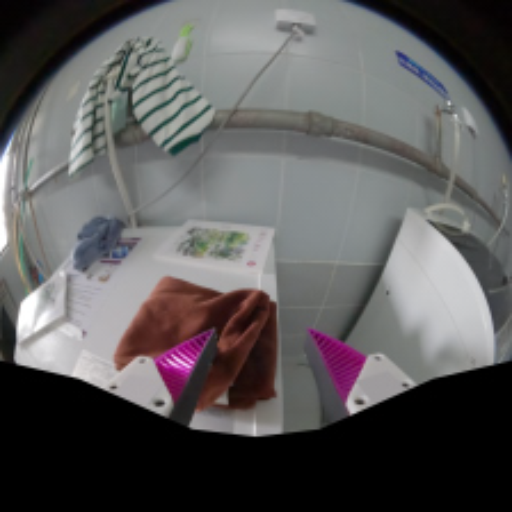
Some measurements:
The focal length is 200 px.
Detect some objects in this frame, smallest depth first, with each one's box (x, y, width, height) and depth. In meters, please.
1. brown cloth: [114, 277, 163, 132], 0.231 m
2. gray pipe: [30, 110, 471, 116], 0.310 m
3. blue-gray cloth: [73, 217, 53, 55], 0.397 m
4. white hose: [105, 78, 32, 151], 0.440 m

